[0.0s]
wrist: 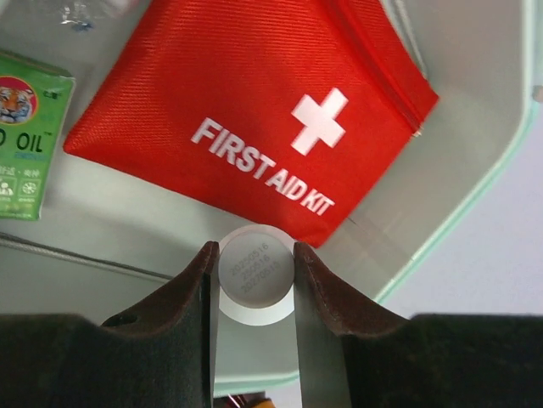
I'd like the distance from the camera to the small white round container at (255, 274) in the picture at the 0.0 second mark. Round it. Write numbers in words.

twelve centimetres

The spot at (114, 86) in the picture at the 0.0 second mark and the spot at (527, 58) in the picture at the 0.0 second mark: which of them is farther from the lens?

the spot at (527, 58) in the picture at the 0.0 second mark

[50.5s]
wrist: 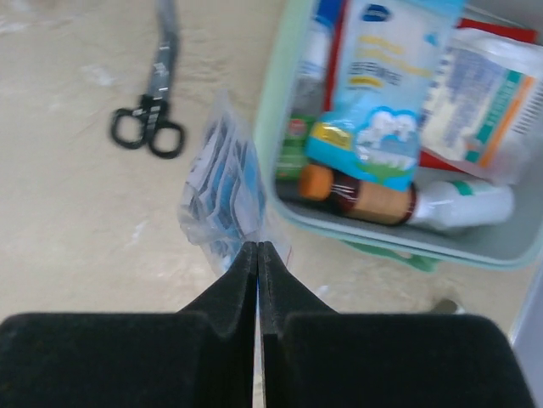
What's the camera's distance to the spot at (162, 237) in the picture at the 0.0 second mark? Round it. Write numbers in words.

twenty centimetres

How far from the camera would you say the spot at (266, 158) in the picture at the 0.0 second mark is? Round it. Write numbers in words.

nineteen centimetres

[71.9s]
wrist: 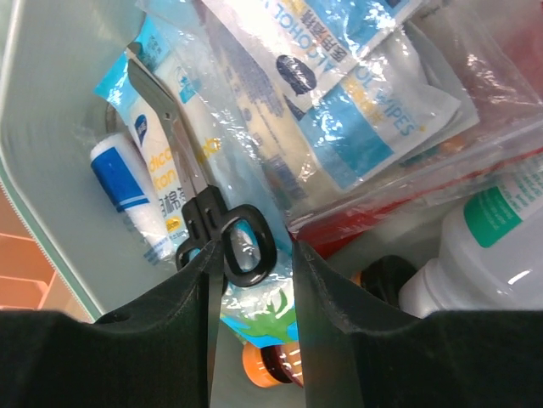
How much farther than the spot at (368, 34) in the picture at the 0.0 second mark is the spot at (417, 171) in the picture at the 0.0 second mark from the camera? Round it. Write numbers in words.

eight centimetres

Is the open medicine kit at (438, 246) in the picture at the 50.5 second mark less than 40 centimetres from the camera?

yes

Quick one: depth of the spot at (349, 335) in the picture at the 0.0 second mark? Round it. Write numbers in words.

five centimetres

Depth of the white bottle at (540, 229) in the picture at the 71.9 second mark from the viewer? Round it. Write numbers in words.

ten centimetres

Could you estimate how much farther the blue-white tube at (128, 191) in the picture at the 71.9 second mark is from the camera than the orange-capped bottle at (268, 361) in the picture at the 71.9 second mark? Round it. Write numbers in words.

three centimetres

